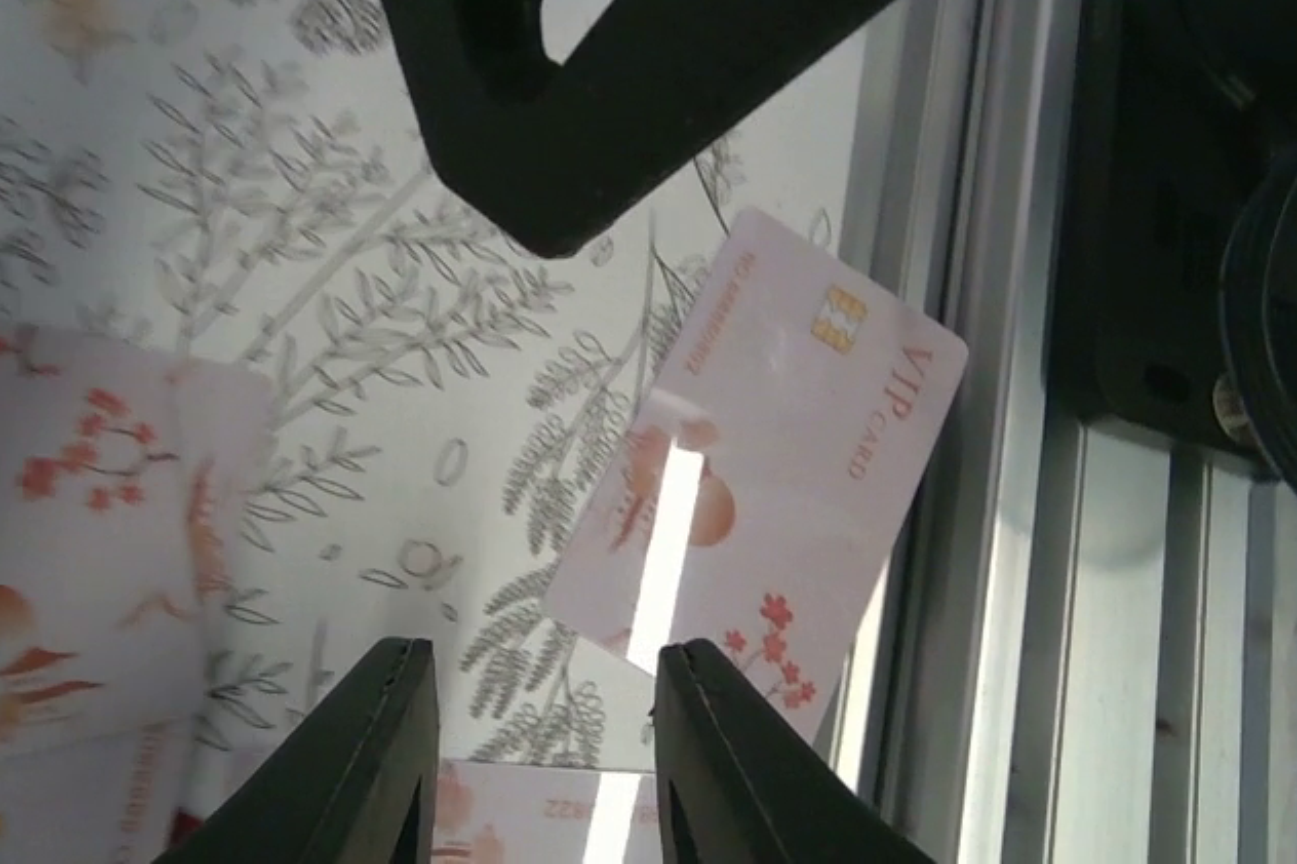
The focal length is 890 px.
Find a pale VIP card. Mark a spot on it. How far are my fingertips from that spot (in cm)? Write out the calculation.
Where the fingertips would meet: pixel (552, 690), depth ≈ 9.5 cm
Pale VIP card: pixel (727, 551), depth ≈ 15.6 cm
Forward = object depth − fingertip depth = 15.6 − 9.5 = 6.1 cm
Right of the fingertips ≈ 3.2 cm
Down from the fingertips ≈ -0.3 cm
Straight-line distance = √(forward² + right² + down²) = √(6.1² + 3.2² + (-0.3)²) = 6.9 cm
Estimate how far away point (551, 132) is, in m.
0.062
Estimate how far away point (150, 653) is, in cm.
13.2
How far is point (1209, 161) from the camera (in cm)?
18.2
